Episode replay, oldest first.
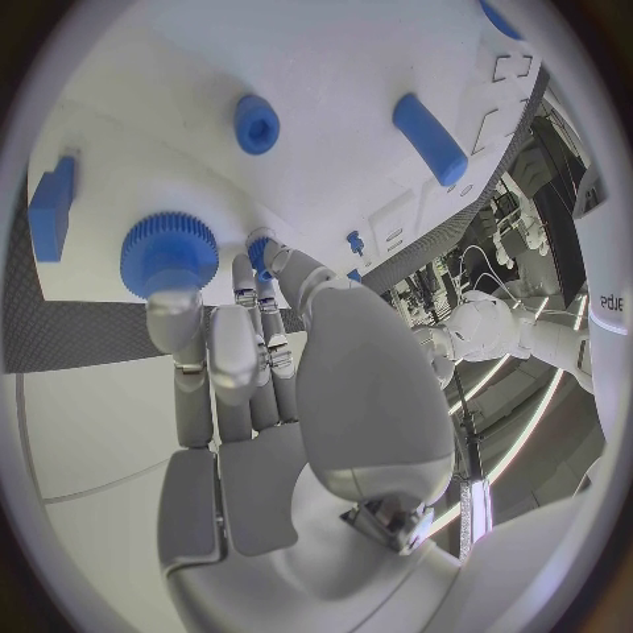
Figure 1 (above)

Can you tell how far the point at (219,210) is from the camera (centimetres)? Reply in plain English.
In camera coordinates, the point at (219,210) has a depth of 8.5 cm.
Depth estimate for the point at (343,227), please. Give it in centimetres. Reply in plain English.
The camera is separated from the point at (343,227) by 16.0 cm.
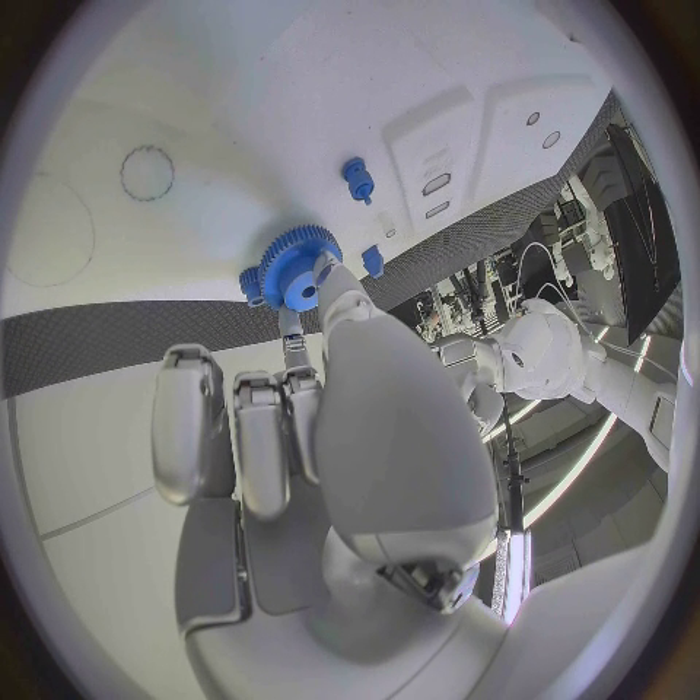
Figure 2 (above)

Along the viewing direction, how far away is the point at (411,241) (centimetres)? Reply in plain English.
The point at (411,241) appears at a camera distance of 21.7 cm.
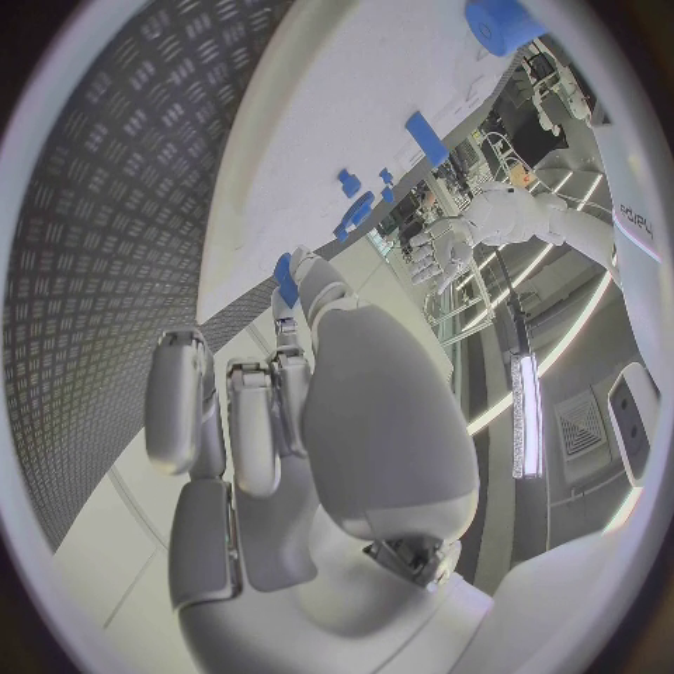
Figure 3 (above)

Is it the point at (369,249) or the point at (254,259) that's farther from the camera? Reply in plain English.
Of the point at (369,249) and the point at (254,259), the one farther from the camera is the point at (369,249).
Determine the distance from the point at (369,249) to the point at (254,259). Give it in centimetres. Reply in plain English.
Straight-line distance, the point at (369,249) to the point at (254,259): 136.7 cm.
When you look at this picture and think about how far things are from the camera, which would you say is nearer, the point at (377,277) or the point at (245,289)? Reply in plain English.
Of the point at (377,277) and the point at (245,289), the lower depth value goes to the point at (245,289).
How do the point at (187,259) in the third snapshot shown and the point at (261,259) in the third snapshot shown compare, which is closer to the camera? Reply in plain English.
Looking at the point at (187,259) in the third snapshot shown and the point at (261,259) in the third snapshot shown, the camera sits closer to the point at (187,259) in the third snapshot shown.
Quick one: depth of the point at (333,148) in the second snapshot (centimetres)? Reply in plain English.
Relative to the camera, the point at (333,148) in the second snapshot sits at a depth of 7.9 cm.
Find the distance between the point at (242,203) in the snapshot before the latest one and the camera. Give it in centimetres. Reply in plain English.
From where the picture was taken, the point at (242,203) in the snapshot before the latest one is about 8.6 cm away.
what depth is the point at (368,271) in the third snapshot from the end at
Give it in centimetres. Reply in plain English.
The point at (368,271) in the third snapshot from the end appears at a camera distance of 31.7 cm.
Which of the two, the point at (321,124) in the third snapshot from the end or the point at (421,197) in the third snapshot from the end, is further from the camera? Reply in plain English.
Out of the point at (321,124) in the third snapshot from the end and the point at (421,197) in the third snapshot from the end, the one further from the camera is the point at (421,197) in the third snapshot from the end.
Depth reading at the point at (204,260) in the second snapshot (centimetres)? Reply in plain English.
The camera's distance to the point at (204,260) in the second snapshot comes out to 10.5 cm.
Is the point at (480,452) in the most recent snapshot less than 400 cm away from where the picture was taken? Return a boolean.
true
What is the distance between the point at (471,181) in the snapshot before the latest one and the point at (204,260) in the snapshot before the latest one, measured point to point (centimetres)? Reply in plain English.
From the point at (471,181) in the snapshot before the latest one to the point at (204,260) in the snapshot before the latest one it is 21.7 cm.
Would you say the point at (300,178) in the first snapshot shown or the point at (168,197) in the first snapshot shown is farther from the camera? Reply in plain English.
Between the point at (300,178) in the first snapshot shown and the point at (168,197) in the first snapshot shown, the more distant from the lens is the point at (300,178) in the first snapshot shown.
